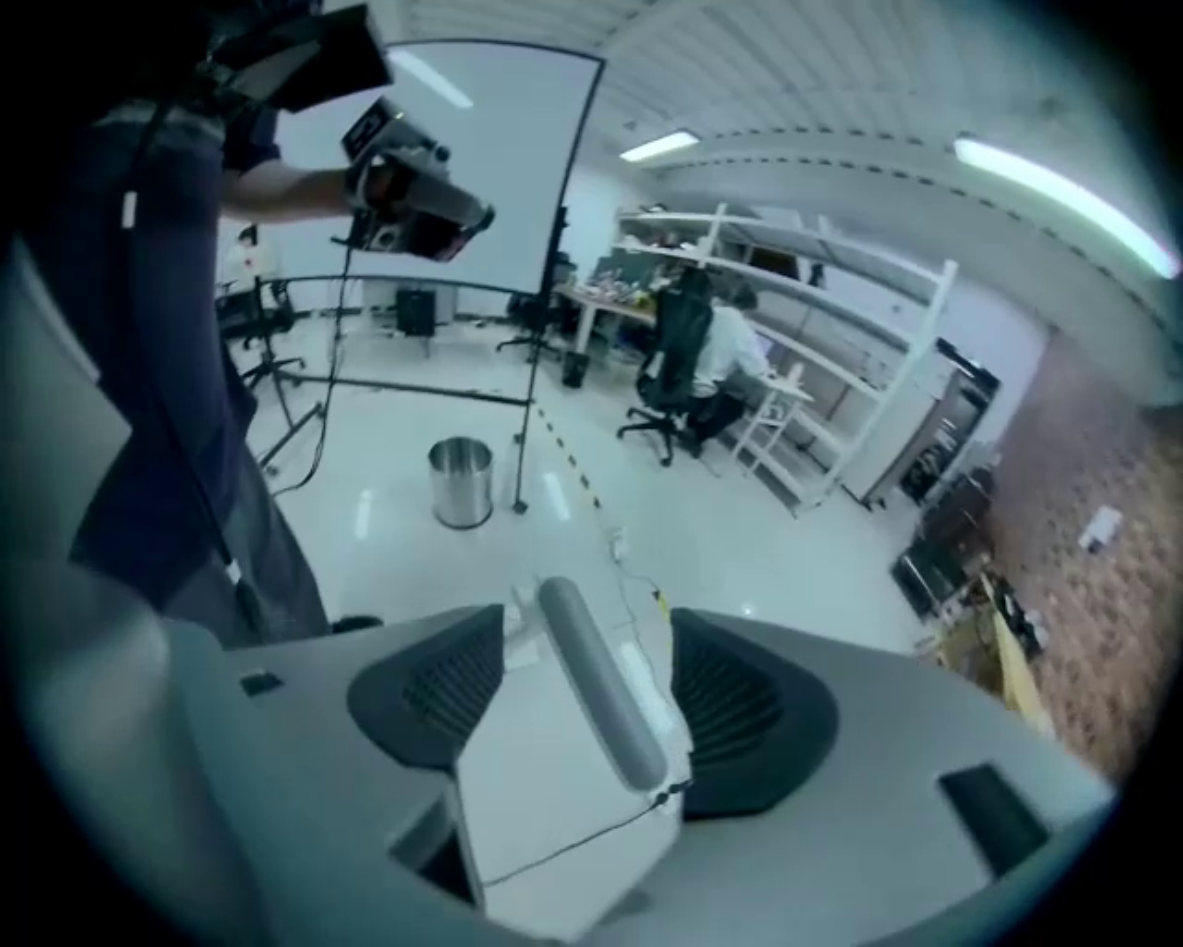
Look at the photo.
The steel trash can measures 21.4 cm across.
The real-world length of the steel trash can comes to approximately 35.8 cm.
